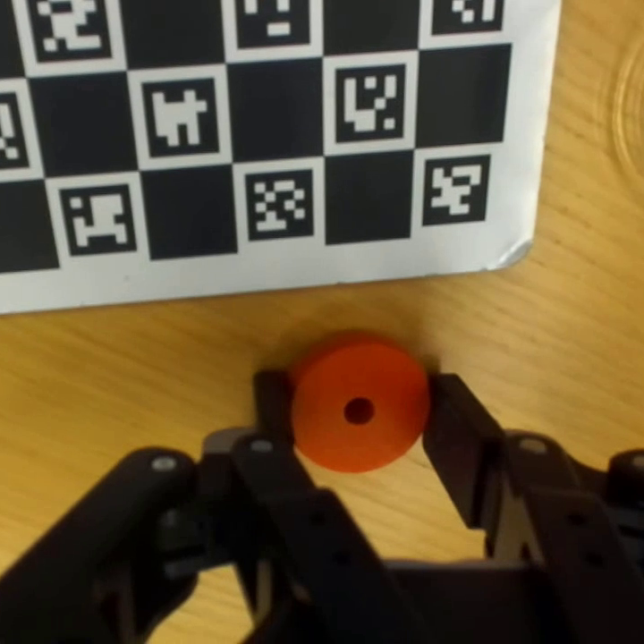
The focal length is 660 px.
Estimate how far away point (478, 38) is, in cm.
13.6
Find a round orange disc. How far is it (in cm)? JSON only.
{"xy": [360, 393], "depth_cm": 16.0}
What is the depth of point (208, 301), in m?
0.160
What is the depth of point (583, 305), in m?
0.170
